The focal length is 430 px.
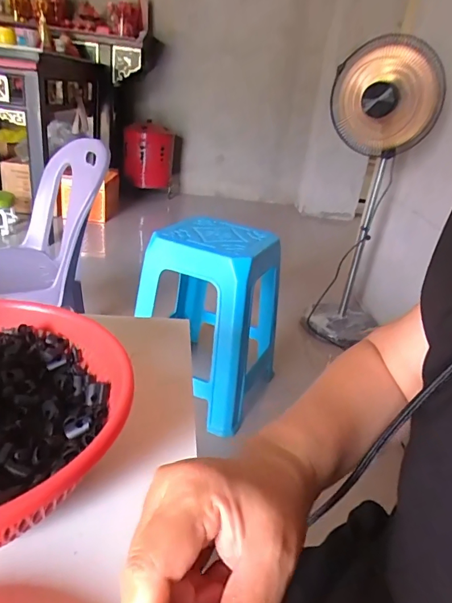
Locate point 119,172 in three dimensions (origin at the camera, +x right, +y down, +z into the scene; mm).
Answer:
(-702, -847, 2783)

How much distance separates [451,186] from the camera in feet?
4.454

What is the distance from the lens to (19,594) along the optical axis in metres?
0.280

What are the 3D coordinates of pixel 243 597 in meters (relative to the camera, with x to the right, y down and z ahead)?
(0.007, 0.116, 0.169)

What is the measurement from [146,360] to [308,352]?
1.261 m

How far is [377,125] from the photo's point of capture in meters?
1.312

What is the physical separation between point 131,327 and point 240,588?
1.461ft

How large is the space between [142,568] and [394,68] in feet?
4.832

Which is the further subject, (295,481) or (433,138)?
(433,138)

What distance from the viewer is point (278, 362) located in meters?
1.638

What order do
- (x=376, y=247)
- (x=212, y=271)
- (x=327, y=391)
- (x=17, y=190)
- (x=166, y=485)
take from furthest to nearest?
(x=17, y=190)
(x=376, y=247)
(x=212, y=271)
(x=327, y=391)
(x=166, y=485)

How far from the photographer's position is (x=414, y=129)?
1268 mm

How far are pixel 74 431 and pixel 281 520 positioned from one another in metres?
0.199

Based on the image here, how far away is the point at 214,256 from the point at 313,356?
0.878 metres

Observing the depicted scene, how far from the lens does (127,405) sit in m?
0.323

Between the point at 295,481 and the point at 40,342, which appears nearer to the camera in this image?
the point at 295,481

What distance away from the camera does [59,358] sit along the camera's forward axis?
0.397 m

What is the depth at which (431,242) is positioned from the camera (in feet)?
4.673

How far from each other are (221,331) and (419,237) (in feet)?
2.717

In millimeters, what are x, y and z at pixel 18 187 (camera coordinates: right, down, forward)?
(-1186, -650, 2417)

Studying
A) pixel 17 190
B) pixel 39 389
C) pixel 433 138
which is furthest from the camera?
pixel 17 190

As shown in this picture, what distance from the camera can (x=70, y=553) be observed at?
0.310 meters
